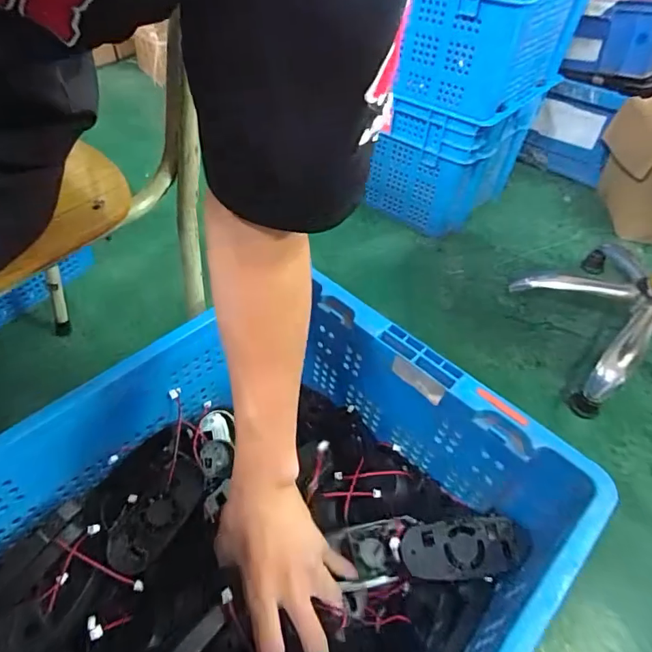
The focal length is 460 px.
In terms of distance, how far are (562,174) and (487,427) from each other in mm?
1130

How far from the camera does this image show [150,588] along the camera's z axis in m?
0.436

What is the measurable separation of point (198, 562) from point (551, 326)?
0.801 m

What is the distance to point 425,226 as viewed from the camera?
111.2cm

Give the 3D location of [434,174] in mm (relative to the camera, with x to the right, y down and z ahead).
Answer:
(245, -353, 1040)

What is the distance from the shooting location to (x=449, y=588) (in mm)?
458

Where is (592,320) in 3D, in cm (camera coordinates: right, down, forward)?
(55.1, -1.9, 100.3)

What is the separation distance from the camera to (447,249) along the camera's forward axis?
1.085 meters

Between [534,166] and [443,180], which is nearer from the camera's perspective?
[443,180]

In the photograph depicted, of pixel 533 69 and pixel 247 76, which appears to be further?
pixel 533 69

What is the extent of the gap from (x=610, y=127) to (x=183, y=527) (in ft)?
4.451

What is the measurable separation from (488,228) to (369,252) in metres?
0.303

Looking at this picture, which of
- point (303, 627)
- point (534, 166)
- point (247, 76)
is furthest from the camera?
point (534, 166)

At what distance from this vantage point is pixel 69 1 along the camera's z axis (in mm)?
166

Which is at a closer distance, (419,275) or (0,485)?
(0,485)

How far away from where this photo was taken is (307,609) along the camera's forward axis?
366 mm

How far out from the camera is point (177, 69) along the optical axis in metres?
0.385

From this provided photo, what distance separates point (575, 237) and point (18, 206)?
1227 mm

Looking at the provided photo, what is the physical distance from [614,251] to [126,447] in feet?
3.232

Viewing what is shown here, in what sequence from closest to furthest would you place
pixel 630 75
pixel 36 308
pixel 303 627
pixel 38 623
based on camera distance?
pixel 303 627 → pixel 38 623 → pixel 36 308 → pixel 630 75

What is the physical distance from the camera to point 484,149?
38.82 inches

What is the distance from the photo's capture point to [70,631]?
409 millimetres

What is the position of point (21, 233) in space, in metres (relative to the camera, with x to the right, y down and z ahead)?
(-0.270, -0.083, 0.376)
